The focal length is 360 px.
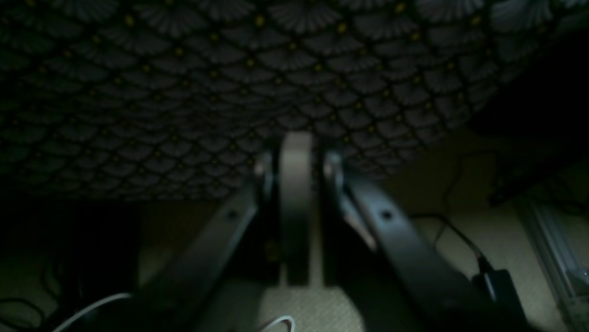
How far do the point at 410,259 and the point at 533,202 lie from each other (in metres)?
1.091

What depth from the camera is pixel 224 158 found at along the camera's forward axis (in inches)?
15.49

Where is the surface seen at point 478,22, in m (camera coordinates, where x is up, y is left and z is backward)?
(0.064, -0.083, -0.162)

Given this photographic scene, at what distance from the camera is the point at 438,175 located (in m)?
0.985

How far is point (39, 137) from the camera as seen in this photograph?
0.307 meters

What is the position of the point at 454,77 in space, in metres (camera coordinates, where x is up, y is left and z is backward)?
(0.070, -0.127, -0.283)

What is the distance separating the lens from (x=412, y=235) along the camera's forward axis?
71 mm

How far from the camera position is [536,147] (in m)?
1.074

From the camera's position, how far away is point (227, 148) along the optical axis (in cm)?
38.4

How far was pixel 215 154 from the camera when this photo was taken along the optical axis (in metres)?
0.386

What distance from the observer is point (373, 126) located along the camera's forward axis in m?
0.342

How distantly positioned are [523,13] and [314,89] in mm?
124

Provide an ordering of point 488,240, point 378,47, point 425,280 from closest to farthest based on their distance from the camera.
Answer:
point 425,280 < point 378,47 < point 488,240

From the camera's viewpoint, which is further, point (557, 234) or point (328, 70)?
point (557, 234)

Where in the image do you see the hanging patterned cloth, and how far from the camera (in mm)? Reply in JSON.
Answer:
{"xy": [186, 69], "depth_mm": 210}

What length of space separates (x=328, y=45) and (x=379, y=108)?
0.152m

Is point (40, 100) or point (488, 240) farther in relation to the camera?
point (488, 240)

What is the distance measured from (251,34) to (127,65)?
0.076 meters
